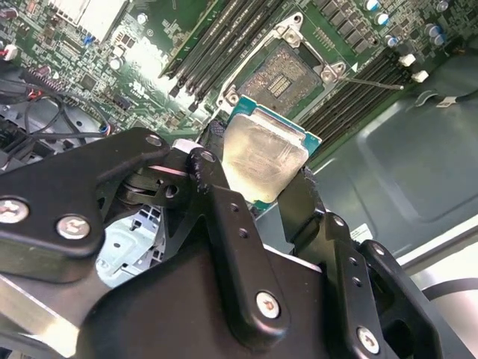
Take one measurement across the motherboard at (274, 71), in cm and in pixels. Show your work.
Real size: about 35.3 cm
Opposite edges: (30, 71), (431, 71)
Size in the image = 431 - 30 = 401 px
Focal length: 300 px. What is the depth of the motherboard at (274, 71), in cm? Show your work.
Depth = focal length * real size / size in the image = 300 * 35.3 / 401 = 26.4 cm
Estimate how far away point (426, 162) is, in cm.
21.4
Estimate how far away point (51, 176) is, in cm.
6.9
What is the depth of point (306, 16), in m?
0.233
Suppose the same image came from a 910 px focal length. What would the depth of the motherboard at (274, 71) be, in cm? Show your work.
Depth = focal length * real size / size in the image = 910 * 35.3 / 401 = 80.1 cm
